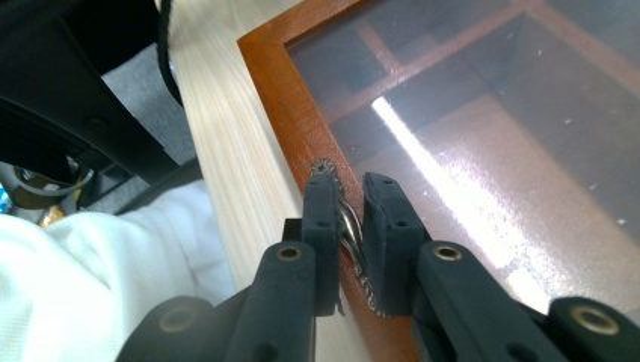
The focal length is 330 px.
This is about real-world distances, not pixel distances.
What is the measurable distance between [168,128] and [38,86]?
1.250 meters

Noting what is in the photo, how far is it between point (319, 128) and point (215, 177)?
108 mm

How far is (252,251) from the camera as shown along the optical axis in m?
0.213

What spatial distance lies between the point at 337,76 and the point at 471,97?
0.277 ft

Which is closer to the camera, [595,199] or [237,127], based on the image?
[595,199]

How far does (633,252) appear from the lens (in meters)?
0.127

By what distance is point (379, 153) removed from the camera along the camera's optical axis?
0.193 metres

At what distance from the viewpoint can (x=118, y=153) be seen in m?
0.462

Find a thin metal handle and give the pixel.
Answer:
[347, 227]

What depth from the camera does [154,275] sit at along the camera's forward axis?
0.975 ft

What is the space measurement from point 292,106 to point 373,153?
0.181 feet

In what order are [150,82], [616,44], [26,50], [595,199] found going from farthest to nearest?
1. [150,82]
2. [26,50]
3. [616,44]
4. [595,199]

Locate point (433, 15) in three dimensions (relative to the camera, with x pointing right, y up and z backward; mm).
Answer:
(80, 115, -228)

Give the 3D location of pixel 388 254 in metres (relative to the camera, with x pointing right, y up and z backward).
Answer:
(0.017, -0.018, -0.079)

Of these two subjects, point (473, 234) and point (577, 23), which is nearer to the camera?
point (473, 234)

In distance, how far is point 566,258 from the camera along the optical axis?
135 millimetres

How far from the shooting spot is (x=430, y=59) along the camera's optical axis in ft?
0.685

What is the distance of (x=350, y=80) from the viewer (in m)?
0.215
